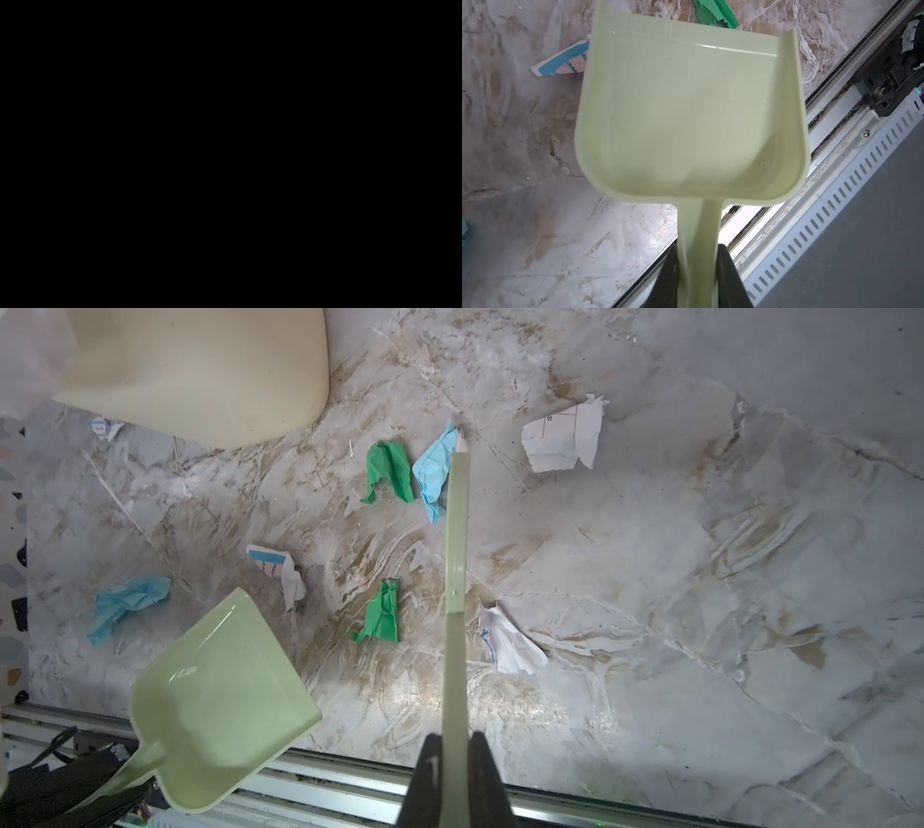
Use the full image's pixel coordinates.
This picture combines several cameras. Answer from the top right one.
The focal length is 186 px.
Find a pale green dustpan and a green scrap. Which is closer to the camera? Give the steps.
Pale green dustpan: at (686, 114), depth: about 11.7 cm
Green scrap: at (713, 9), depth: about 19.2 cm
Compare the depths: 11.7 < 19.2
Closer to the camera: pale green dustpan
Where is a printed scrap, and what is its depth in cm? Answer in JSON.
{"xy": [563, 63], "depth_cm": 17.5}
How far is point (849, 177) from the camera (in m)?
0.251
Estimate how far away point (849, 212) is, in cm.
25.6
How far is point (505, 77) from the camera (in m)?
0.181
